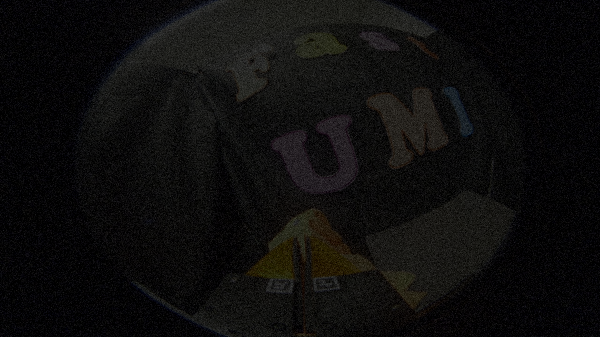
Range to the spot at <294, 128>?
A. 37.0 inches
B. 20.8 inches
B. 20.8 inches

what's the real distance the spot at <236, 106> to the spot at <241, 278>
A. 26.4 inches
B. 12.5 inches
A. 26.4 inches

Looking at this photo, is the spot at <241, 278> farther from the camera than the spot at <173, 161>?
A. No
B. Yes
A. No

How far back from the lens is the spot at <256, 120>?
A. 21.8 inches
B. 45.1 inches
A. 21.8 inches

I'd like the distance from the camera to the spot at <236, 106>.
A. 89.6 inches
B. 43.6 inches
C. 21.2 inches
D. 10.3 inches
C. 21.2 inches

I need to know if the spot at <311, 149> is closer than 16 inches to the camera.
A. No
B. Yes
A. No

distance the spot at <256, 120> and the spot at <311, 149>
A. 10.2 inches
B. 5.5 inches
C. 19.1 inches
A. 10.2 inches

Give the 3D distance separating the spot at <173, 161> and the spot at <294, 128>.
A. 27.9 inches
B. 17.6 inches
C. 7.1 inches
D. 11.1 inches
B. 17.6 inches

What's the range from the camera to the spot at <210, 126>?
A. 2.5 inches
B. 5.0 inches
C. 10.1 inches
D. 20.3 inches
D. 20.3 inches

